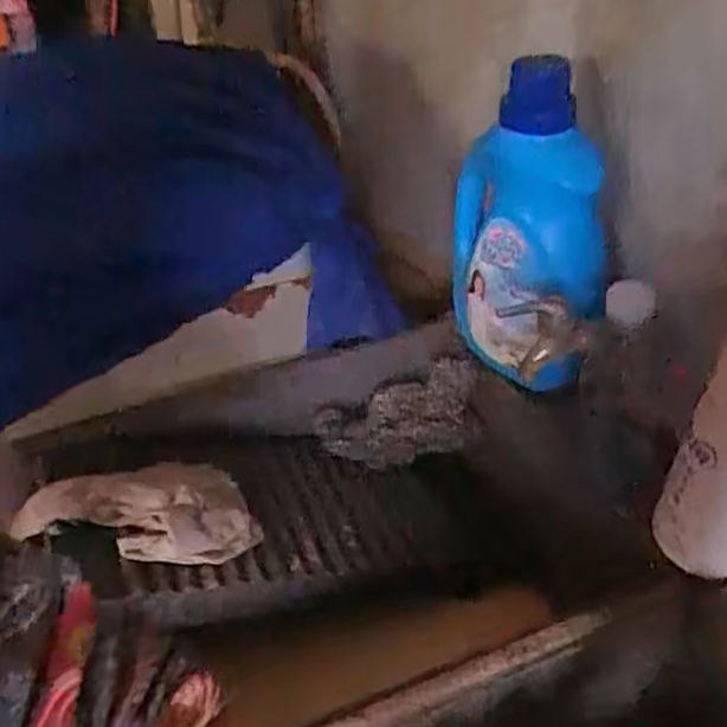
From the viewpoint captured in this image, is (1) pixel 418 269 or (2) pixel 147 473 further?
(1) pixel 418 269

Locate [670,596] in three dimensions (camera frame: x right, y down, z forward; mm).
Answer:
(214, 162, 544)

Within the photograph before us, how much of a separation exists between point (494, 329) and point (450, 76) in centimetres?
24.6

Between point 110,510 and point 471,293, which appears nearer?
point 110,510

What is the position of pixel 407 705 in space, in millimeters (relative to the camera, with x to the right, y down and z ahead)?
(29, 223, 509)

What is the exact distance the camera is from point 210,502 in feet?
2.214

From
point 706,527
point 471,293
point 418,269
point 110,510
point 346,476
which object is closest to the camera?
point 706,527

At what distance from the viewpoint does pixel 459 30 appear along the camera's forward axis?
0.612 m

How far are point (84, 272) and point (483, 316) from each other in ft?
1.159

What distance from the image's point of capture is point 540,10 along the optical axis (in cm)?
70.0

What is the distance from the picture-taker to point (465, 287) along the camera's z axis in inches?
28.73

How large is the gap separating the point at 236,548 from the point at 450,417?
26.0 cm

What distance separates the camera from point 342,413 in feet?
2.619

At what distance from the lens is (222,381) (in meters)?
0.792

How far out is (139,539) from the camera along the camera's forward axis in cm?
62.3

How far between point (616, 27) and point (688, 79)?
3.25 inches

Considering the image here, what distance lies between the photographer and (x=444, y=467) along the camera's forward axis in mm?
818

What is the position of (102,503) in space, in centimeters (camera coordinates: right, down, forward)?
(-21.3, 11.5, 63.7)

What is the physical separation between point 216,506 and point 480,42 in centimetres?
46.3

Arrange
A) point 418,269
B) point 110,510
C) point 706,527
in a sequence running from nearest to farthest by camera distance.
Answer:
point 706,527
point 110,510
point 418,269

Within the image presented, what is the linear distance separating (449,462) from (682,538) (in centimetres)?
30.3

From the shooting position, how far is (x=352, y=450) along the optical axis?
31.28 inches

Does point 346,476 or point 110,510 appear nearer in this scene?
point 110,510
